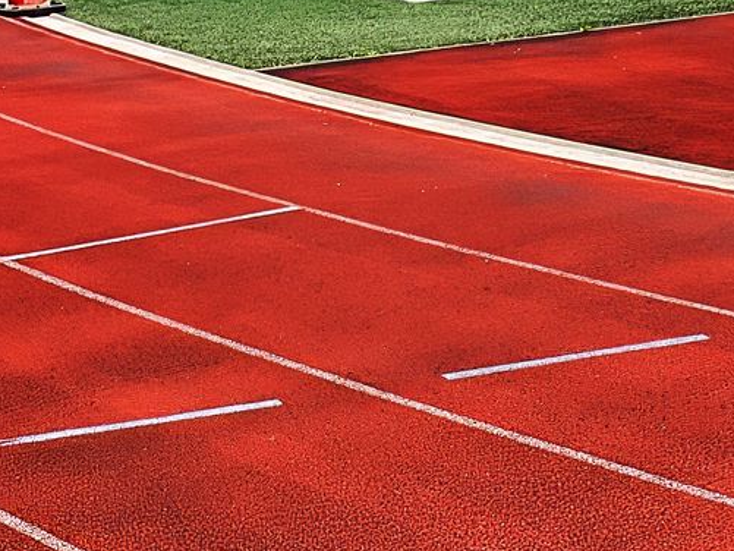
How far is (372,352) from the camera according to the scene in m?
7.73

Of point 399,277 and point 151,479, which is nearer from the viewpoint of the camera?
point 151,479

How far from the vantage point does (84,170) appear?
37.3 feet

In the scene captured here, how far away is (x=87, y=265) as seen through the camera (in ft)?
30.2

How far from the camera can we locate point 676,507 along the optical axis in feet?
19.8

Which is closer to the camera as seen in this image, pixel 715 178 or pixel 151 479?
pixel 151 479

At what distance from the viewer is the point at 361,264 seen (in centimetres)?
902

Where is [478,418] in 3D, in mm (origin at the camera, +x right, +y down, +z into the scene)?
(453, 581, 6920)

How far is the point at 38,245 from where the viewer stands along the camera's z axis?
9.66 metres

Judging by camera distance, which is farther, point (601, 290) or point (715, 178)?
point (715, 178)

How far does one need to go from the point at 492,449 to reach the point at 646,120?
5.64 meters

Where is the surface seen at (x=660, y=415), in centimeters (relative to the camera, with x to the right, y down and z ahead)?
(118, 56, 685)

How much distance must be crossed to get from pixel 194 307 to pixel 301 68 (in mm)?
5895

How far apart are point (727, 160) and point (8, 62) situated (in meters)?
7.17

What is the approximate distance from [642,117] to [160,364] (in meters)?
5.23

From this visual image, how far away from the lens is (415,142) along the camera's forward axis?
11559mm

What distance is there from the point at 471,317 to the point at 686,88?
5.15m

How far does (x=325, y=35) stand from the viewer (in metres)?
15.3

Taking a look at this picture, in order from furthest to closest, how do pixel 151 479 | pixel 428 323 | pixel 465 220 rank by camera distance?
pixel 465 220 > pixel 428 323 > pixel 151 479

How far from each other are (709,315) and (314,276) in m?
2.09

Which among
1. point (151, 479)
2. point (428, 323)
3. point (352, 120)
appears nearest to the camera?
point (151, 479)

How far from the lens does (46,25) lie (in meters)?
16.8

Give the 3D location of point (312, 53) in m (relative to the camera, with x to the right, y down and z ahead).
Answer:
(-0.46, -1.88, 14.57)
